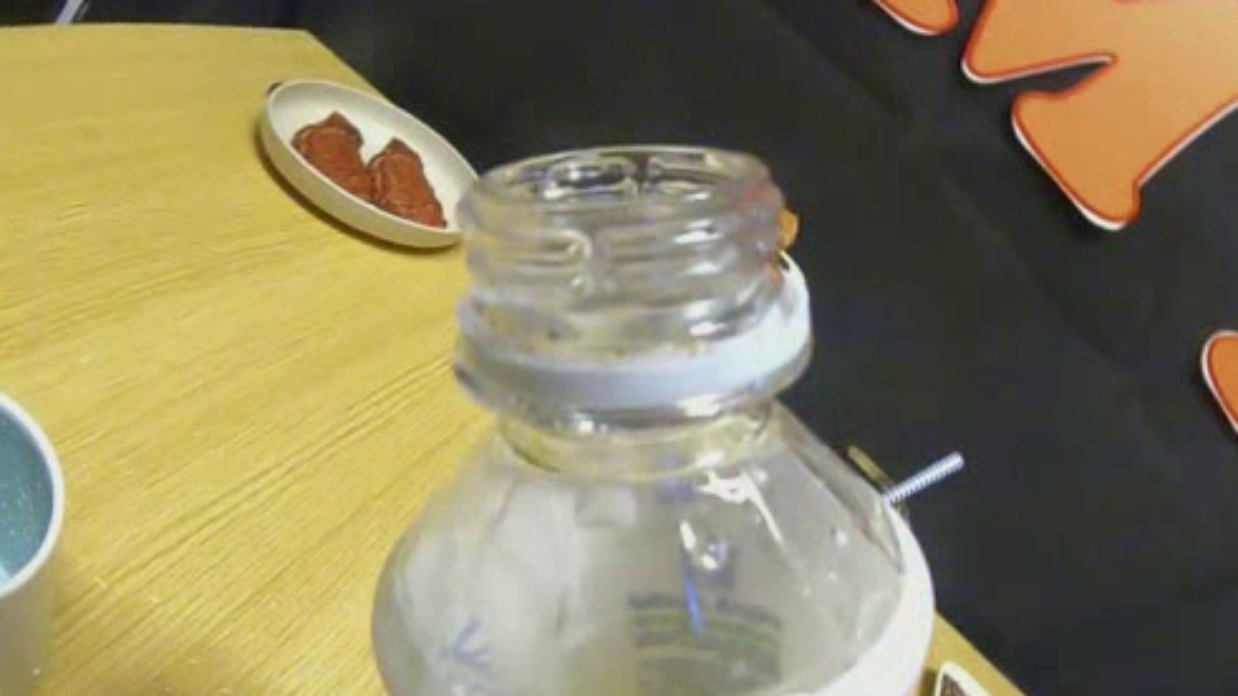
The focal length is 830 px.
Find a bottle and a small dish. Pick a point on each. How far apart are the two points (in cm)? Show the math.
Bottle: at (656, 576), depth ≈ 7.8 cm
Small dish: at (366, 165), depth ≈ 61.6 cm
Offset in the image plane ≈ 39.0 cm
Depth offset = 61.6 − 7.8 = 53.8 cm
Distance = √(offset in the image plane² + depth offset²) = √(39.0² + 53.8²) = 66.4 cm
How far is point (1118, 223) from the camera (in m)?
0.612
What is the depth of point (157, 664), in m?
0.271
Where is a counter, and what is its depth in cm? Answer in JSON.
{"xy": [102, 248], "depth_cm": 38.4}
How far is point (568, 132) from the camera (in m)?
0.719
